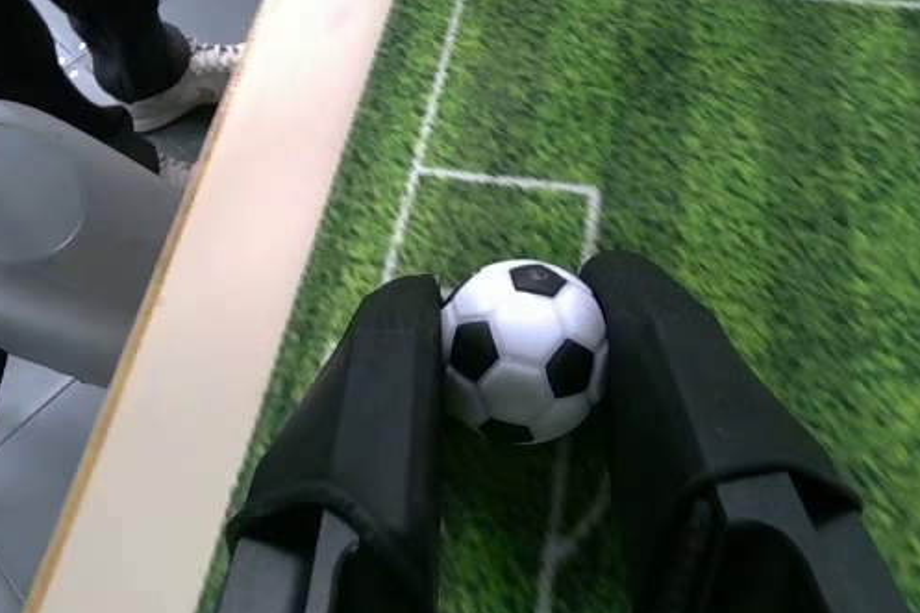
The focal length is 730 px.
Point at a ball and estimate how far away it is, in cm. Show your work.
Pixel: (522, 323)
Endpoints: (524, 260), (524, 443)
Size in the image = 443 - 260 = 183 px
Actual size ≈ 2.1 cm
Depth = focal length * actual size / size in the image = 730 * 2.1 / 183 = 8.4 cm
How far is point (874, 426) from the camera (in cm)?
9.3
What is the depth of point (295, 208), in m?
0.116
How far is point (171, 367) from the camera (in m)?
0.105
